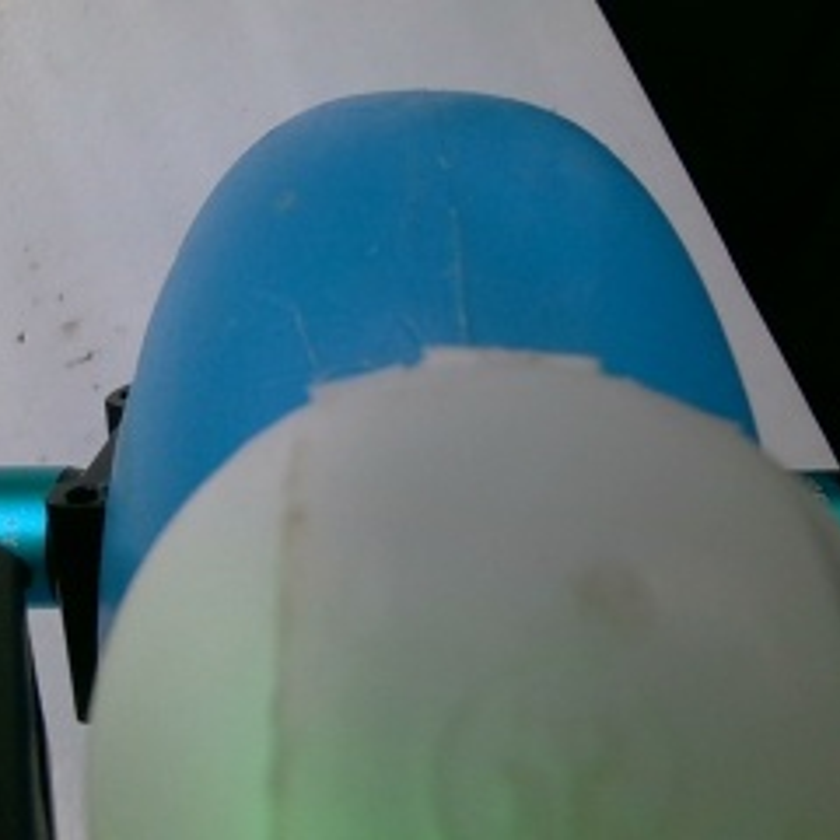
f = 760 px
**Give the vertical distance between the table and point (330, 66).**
0.0 inches

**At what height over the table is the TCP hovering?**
4.3 inches

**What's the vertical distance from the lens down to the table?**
8.7 inches

